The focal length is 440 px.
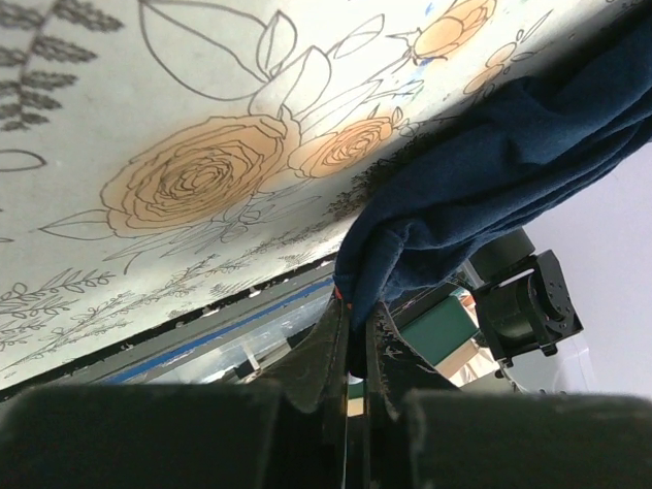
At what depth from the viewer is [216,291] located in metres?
0.184

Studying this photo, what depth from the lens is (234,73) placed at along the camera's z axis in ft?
0.213

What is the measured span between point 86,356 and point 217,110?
14.4 cm

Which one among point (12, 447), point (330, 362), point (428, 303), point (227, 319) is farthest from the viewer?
point (428, 303)

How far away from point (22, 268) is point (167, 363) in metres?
0.188

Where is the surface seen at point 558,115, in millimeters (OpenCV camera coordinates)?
(65, -36, 119)

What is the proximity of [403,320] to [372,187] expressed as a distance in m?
0.641

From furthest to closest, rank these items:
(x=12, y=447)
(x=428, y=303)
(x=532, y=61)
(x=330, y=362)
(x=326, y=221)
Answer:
(x=428, y=303)
(x=326, y=221)
(x=532, y=61)
(x=330, y=362)
(x=12, y=447)

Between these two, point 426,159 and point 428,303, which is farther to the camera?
point 428,303

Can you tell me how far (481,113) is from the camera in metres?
0.130

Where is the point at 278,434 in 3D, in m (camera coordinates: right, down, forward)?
(-0.004, 0.016, 0.036)

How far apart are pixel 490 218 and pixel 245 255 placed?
83mm

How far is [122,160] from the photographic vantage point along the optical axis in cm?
7.0

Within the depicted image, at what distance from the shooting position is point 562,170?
0.133m

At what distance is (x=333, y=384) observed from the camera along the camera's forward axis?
0.249 feet

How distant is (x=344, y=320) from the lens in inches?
4.58

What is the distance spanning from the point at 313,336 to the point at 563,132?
8.9 centimetres

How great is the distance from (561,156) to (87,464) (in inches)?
5.58

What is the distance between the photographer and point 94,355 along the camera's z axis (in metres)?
0.180

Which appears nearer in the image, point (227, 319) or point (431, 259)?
point (431, 259)

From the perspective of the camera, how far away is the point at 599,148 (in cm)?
13.4

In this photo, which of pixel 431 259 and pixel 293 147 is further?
pixel 431 259

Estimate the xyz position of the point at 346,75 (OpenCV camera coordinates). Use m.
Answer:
(0.004, -0.031, 0.081)
